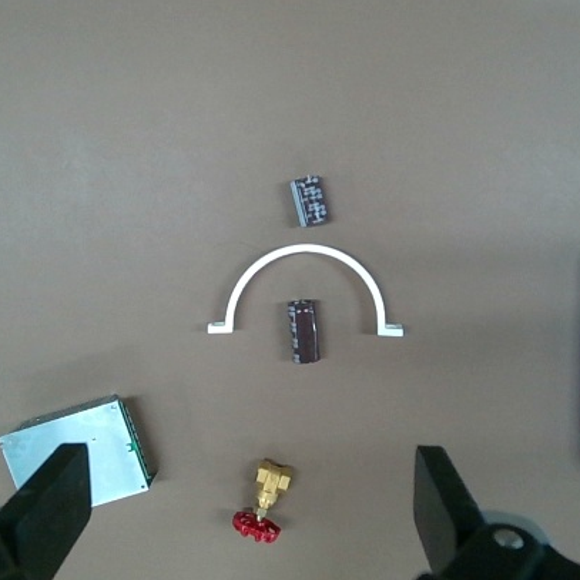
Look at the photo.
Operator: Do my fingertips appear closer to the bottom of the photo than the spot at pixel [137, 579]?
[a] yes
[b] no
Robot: b
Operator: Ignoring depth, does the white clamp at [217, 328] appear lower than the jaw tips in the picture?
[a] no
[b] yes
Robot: a
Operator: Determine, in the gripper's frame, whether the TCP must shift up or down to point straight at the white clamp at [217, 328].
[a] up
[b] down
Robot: b
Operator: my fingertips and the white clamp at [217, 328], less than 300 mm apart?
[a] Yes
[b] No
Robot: b
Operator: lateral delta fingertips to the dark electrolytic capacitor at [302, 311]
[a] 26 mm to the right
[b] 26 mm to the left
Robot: a
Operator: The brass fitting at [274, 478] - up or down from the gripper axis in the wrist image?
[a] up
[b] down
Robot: b
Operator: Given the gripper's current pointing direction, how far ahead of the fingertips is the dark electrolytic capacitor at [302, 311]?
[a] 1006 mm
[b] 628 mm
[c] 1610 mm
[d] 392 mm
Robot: d
